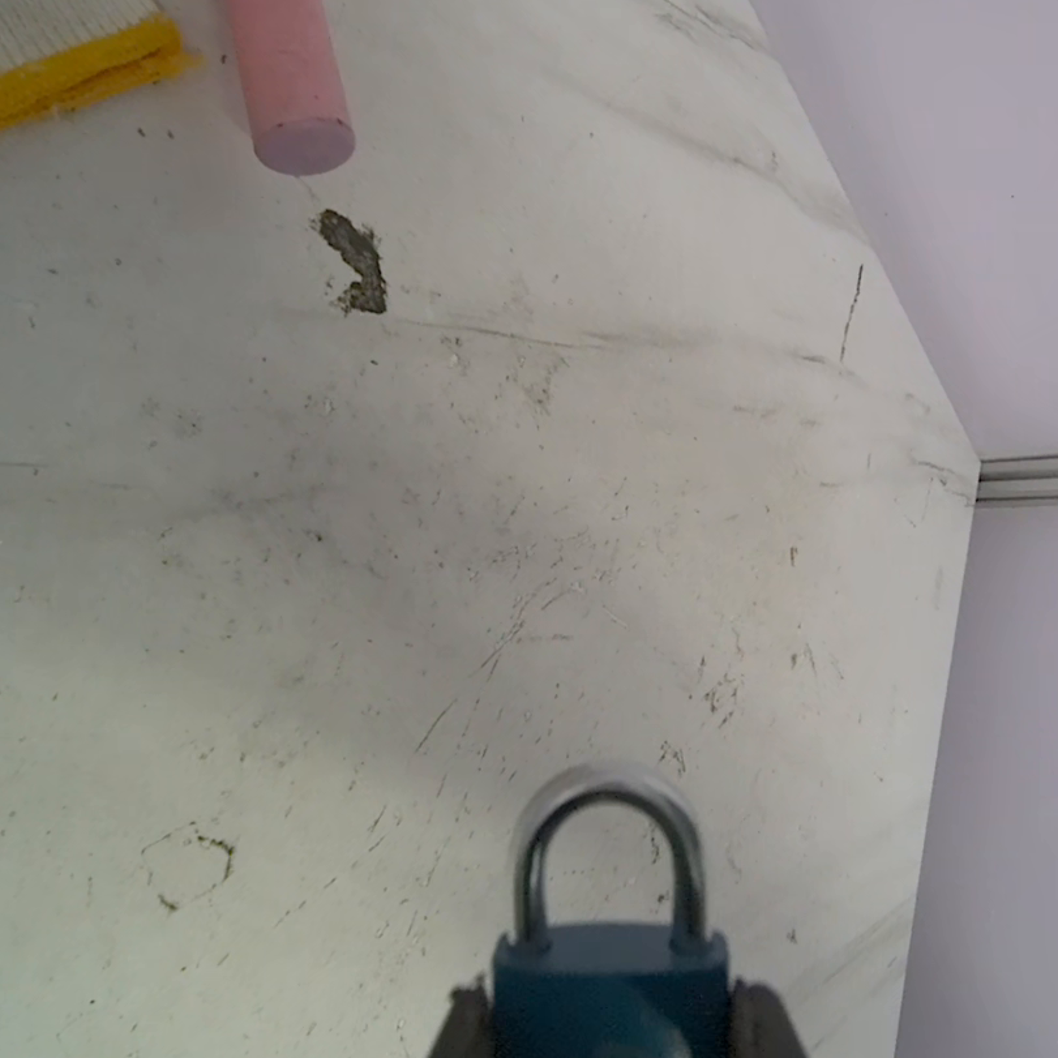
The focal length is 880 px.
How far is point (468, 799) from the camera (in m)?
0.309
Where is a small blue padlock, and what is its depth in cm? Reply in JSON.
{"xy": [611, 998], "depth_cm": 8.6}
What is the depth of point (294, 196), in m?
0.259
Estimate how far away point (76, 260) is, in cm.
21.3
